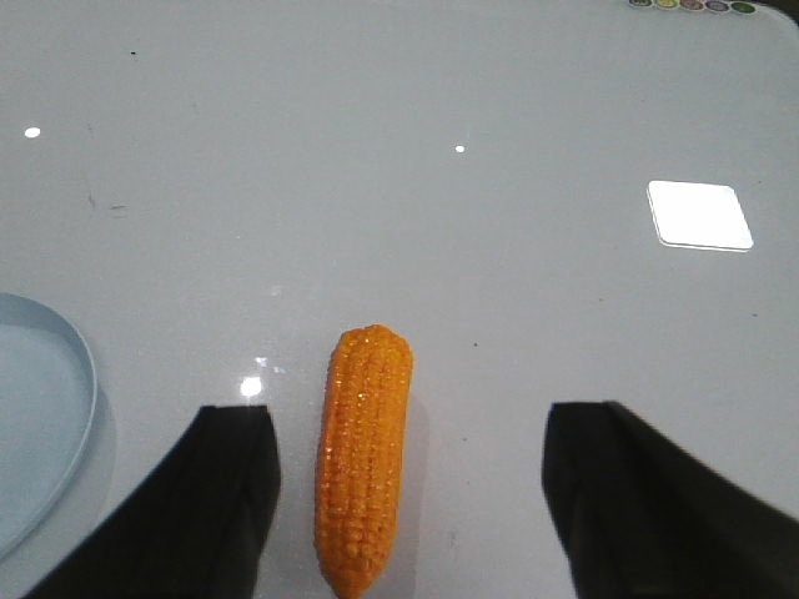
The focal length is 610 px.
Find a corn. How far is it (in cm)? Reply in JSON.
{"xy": [361, 467], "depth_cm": 28.9}
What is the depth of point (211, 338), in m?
0.378
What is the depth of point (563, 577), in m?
0.296
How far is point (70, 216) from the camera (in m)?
0.444
